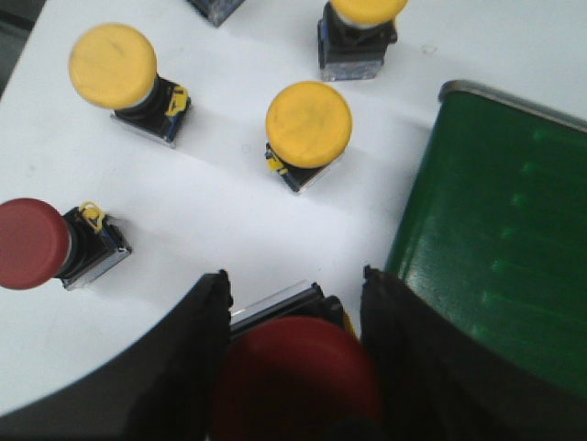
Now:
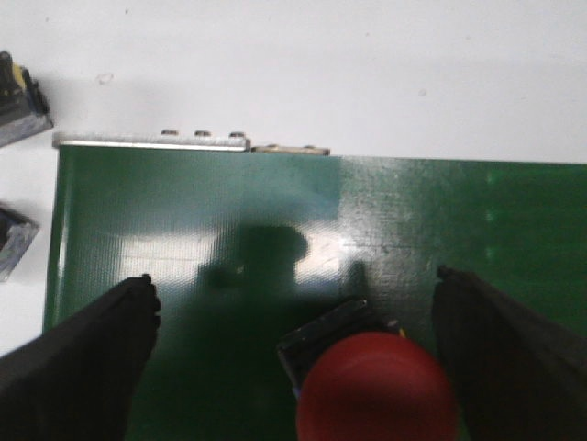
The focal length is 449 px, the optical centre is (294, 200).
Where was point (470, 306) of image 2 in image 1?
on the gripper
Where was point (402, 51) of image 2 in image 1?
out of view
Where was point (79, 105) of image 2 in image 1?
[400, 65]
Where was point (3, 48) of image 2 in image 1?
out of view
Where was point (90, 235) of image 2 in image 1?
[463, 175]
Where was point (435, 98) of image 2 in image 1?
out of view
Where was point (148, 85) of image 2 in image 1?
[464, 66]
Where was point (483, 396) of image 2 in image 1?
on the gripper
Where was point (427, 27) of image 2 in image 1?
out of view
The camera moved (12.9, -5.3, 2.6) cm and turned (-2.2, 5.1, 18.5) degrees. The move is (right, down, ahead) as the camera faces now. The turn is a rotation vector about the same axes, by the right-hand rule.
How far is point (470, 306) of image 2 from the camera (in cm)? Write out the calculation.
Same point in image 1: it moves with the camera, so can't triangulate
Depth ~ 9.7 cm
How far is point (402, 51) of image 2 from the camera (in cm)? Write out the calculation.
Same point in image 1: out of view, so can't triangulate
Depth ~ 26.5 cm
